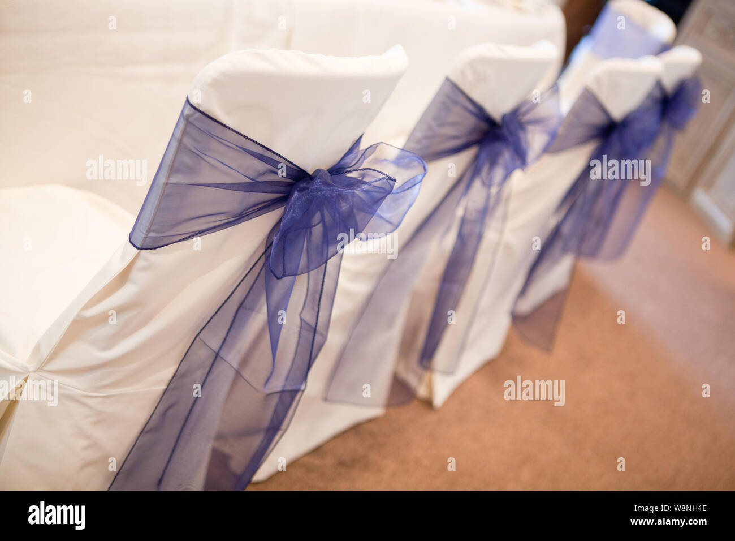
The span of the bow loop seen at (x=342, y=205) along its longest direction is 0.3 m.
